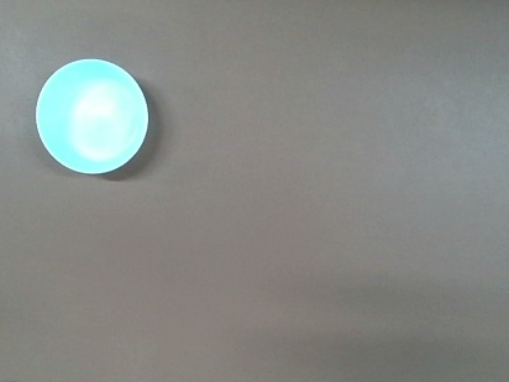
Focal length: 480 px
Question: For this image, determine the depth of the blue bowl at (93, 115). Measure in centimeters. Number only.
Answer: 54.3

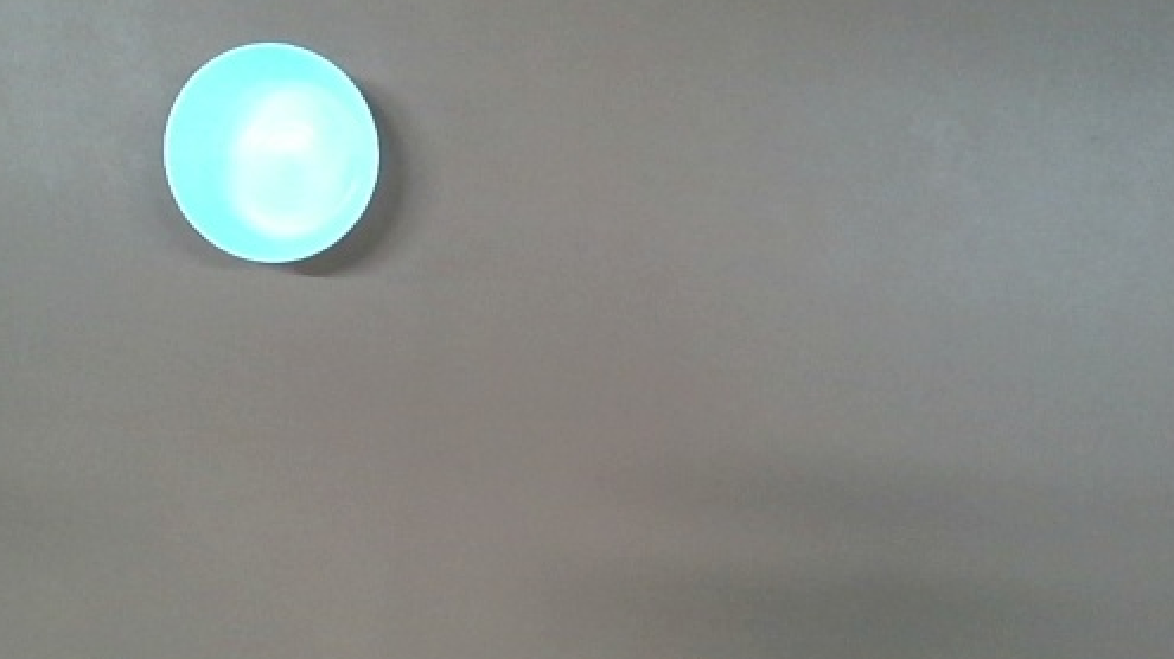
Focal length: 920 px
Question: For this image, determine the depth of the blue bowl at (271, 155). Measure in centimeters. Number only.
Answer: 54.4

